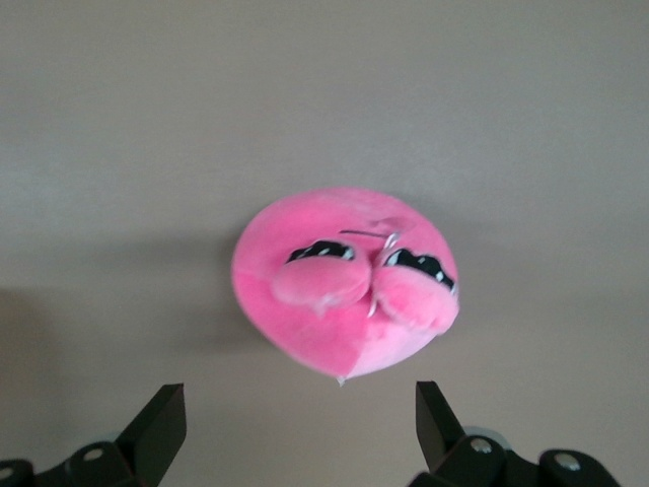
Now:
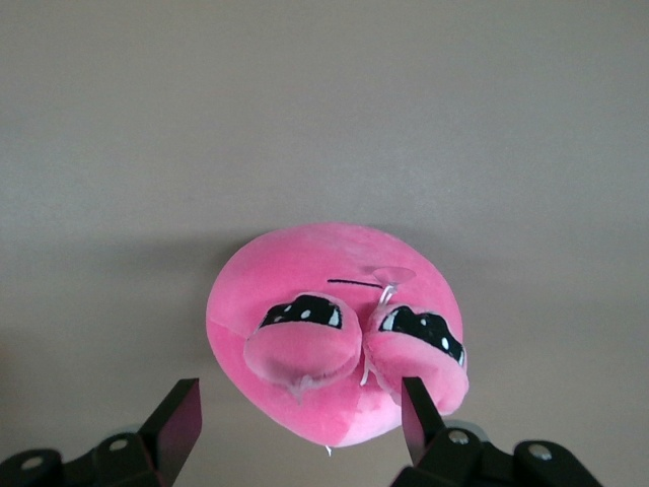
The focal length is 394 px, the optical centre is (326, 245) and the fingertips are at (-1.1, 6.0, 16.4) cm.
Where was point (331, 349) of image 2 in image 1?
[345, 275]
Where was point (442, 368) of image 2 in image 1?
[436, 293]
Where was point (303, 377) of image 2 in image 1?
[324, 296]
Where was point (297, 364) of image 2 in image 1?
[318, 286]
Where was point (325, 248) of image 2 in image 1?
[336, 205]
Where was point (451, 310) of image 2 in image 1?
[447, 258]
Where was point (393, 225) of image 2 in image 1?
[397, 192]
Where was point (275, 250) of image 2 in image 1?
[293, 208]
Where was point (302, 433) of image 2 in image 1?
[318, 365]
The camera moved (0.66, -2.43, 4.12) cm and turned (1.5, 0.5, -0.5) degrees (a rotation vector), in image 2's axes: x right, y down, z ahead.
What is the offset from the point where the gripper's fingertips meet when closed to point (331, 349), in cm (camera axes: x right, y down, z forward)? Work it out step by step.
In image 1: (345, 275)
Lens distortion: small
Without the rotation = (345, 275) rotated by (-1.5, -0.5, 0.5) degrees = (341, 286)
Shift in y = 286 − 349 = -63 px
Pixels from centre = 286 − 245 = 41 px
Depth = (focal length × move down − pixels from centre × move ahead) / shift = (394 × (-2.43) − 41 × 4.12) / (-63) = (-957.42 − 168.92) / (-63) = -1126.34 / (-63) = 17.9 cm
Right of the camera = (x − centre x) × depth / focal length = (331 − 326) × 17.9 / 394 = 0.2 cm
Down from the camera = (y − centre y) × depth / focal length = (349 − 245) × 17.9 / 394 = 4.7 cm
Offset = (right, down, depth) − fingertips = (0.2, 4.7, 17.9) − (-1.1, 6.0, 16.4) = (1.3, -1.3, 1.5) cm
If I closed now, would that point be between the fingertips? no
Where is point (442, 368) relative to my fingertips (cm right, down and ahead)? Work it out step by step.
In image 1: (436, 293)
Lens distortion: small
Without the rotation = (436, 293) rotated by (-1.5, -0.5, 0.5) degrees = (432, 304)
Shift in y = 304 − 368 = -64 px
Pixels from centre = 304 − 245 = 59 px
Depth = (focal length × move down − pixels from centre × move ahead) / shift = (394 × (-2.43) − 59 × 4.12) / (-64) = (-957.42 − 243.08) / (-64) = -1200.5 / (-64) = 18.8 cm
Right of the camera = (x − centre x) × depth / focal length = (442 − 326) × 18.8 / 394 = 5.5 cm
Down from the camera = (y − centre y) × depth / focal length = (368 − 245) × 18.8 / 394 = 5.9 cm
Offset = (right, down, depth) − fingertips = (5.5, 5.9, 18.8) − (-1.1, 6.0, 16.4) = (6.6, -0.1, 2.4) cm
If I closed now, would that point be between the fingertips? no
